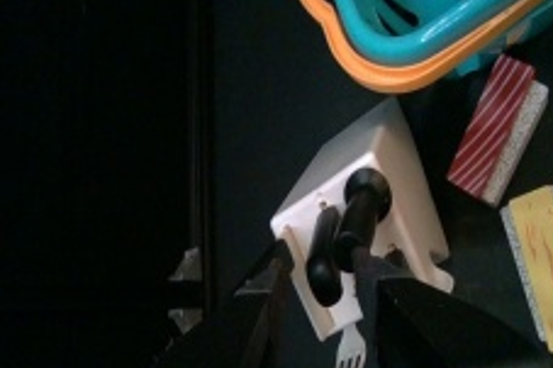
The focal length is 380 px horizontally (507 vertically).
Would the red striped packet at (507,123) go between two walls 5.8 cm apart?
yes

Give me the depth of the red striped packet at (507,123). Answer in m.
Roughly 0.260 m from the viewpoint.

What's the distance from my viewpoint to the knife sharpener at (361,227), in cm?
That's 16.2 cm.

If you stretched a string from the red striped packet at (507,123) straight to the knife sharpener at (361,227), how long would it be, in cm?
Estimated: 16.0 cm.

